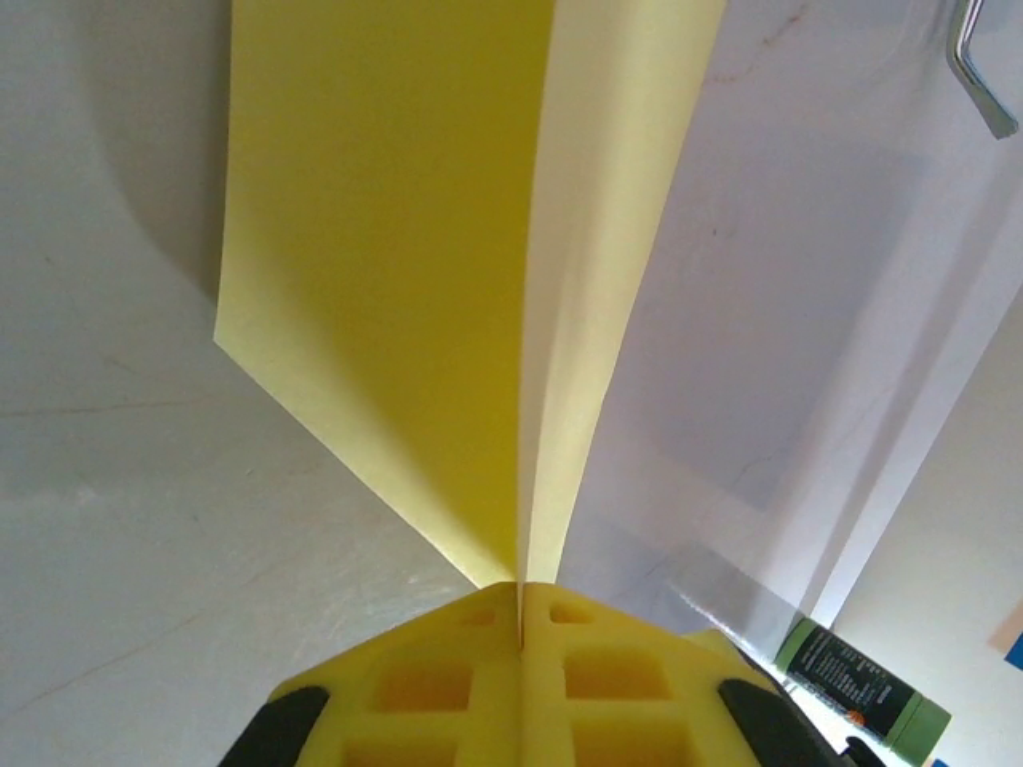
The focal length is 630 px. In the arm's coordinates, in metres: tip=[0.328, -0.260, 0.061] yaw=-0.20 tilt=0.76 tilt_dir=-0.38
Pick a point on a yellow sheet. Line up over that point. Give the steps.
Yellow sheet: at (386, 222)
Spot straight below the gripper: (390, 498)
Offset right in the image ~ 0.009 m
Offset up in the image ~ 0.049 m
Image right, in the arm's axes = (cos(yaw), sin(yaw)) = (cos(-0.20), sin(-0.20)) = (0.980, -0.199)
Image up, in the arm's axes = (-sin(yaw), cos(yaw)) = (0.199, 0.980)
Move = offset right * image right + offset up * image up = 0.009 * (0.980, -0.199) + 0.049 * (0.199, 0.980) = (0.019, 0.046) m
New position = tip + move = (0.328, -0.260) + (0.019, 0.046) = (0.347, -0.214) m
Distance to move = sqrt(0.019**2 + 0.046**2) = 0.050 m
Already lined up (within 0.02 m)? 0.050 >= 0.02, so no
